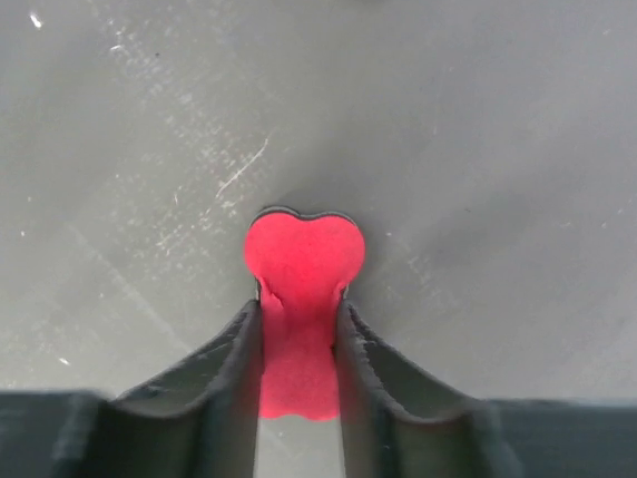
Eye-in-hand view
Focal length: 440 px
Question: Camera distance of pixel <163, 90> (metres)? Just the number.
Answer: 0.139

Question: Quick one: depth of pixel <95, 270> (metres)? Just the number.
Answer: 0.154

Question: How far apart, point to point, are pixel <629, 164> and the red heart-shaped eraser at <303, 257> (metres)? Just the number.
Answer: 0.114

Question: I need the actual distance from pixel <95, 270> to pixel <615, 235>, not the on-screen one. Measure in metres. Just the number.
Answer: 0.184

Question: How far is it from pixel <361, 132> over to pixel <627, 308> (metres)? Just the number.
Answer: 0.117

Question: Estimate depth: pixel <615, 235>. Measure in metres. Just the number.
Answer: 0.152

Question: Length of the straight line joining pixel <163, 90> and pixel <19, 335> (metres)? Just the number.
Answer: 0.107

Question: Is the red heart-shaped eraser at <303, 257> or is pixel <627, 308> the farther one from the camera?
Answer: pixel <627, 308>

